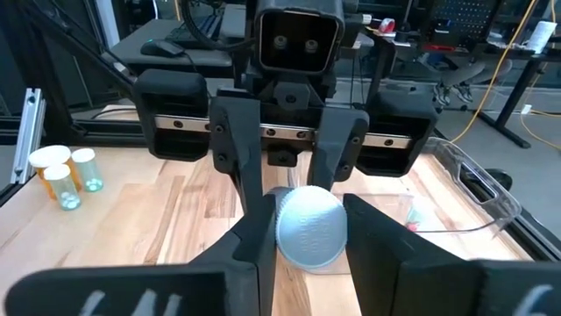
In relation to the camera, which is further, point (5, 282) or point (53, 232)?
point (53, 232)

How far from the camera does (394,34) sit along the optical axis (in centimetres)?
212.6

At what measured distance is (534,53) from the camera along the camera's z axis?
6.854 feet

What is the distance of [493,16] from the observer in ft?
6.042

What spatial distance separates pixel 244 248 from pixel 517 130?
347.2 centimetres

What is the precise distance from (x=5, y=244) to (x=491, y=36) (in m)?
2.696

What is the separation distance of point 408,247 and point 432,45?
88.14 inches

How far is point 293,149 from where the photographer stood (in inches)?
7.69

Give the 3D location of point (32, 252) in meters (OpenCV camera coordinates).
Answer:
(-0.288, 0.108, 0.320)

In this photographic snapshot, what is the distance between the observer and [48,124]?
0.467 m

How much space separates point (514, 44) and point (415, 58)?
0.770 meters

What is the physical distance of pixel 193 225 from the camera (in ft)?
1.228

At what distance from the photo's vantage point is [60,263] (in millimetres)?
312

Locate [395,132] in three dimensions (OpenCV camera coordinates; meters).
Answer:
(0.072, -0.016, 0.187)

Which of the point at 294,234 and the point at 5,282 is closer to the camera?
the point at 294,234

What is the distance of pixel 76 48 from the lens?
0.412 m

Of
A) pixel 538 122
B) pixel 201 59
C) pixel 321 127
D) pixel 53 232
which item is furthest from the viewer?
pixel 538 122

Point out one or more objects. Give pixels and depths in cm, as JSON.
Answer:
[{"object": "table", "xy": [158, 215], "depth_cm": 38.2}]
